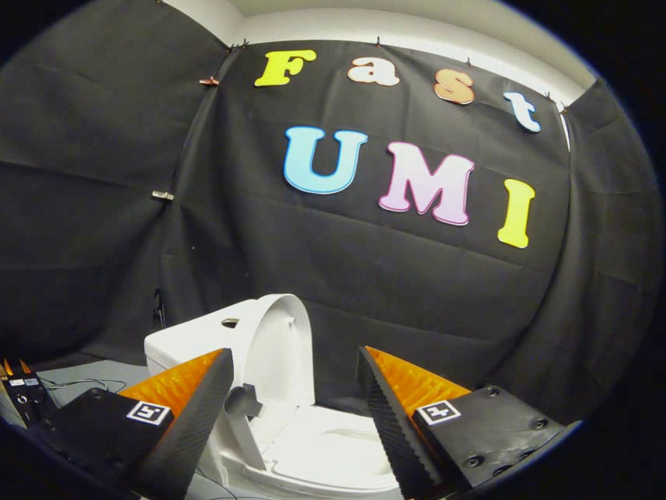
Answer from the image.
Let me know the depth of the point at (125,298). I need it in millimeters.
It's about 771 millimeters away.
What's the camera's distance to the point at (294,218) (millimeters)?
About 872 millimeters.
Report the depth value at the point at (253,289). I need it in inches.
35.1 inches, roughly.
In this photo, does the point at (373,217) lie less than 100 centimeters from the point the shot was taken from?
Yep.
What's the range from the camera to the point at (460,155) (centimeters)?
It's roughly 86.7 centimeters from the lens.
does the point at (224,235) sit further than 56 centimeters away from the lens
Yep.
